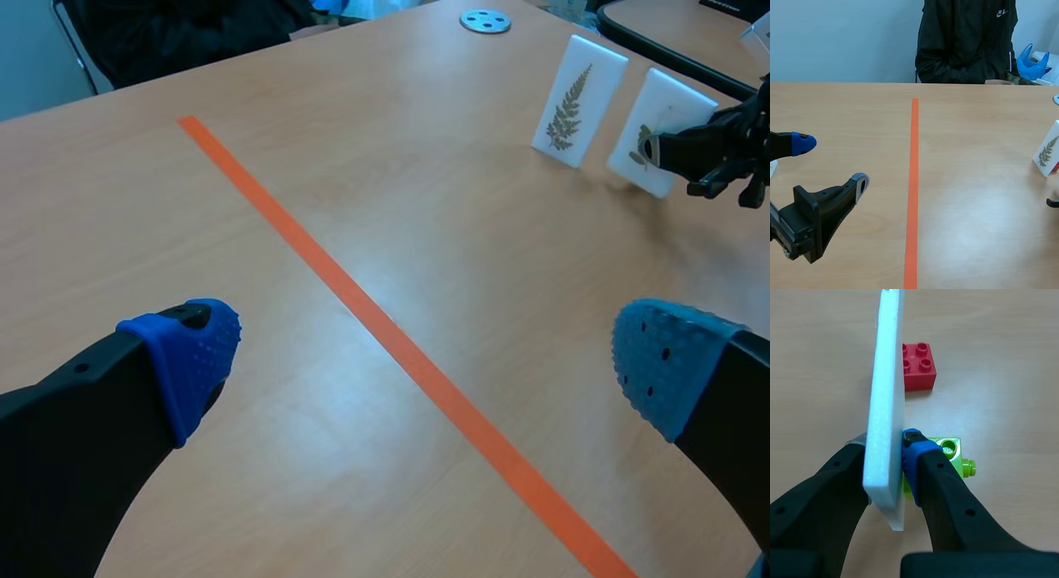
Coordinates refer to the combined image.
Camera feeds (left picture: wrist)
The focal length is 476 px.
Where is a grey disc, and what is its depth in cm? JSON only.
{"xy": [486, 21], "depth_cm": 68.9}
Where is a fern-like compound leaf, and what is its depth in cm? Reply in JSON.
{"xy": [569, 111], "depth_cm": 46.0}
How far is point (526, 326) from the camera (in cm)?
36.2
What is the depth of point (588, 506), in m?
0.283
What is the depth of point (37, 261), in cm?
37.2
